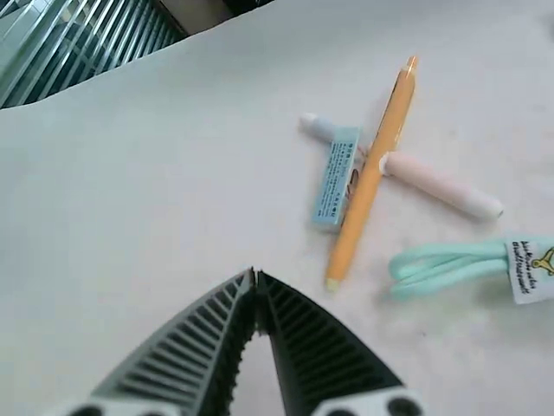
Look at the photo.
Prompt: distance from camera to the blue eraser at pixel 337,178?
Options: 187 centimetres | 43 centimetres | 90 centimetres | 21 centimetres
Response: 21 centimetres

Prompt: distance from camera to the orange pen at pixel 372,173?
Options: 20 centimetres | 41 centimetres
Response: 20 centimetres

Prompt: distance from camera to the white tag at pixel 530,269?
Options: 20 centimetres | 30 centimetres | 14 centimetres | 44 centimetres
Response: 14 centimetres

Prompt: distance from camera to the pink marker at pixel 441,184?
Options: 19 centimetres | 38 centimetres
Response: 19 centimetres

Prompt: distance from camera to pixel 67,121?
Options: 40 centimetres | 83 centimetres
Response: 40 centimetres

Prompt: distance from camera to pixel 286,78?
Options: 18 centimetres | 30 centimetres
Response: 30 centimetres

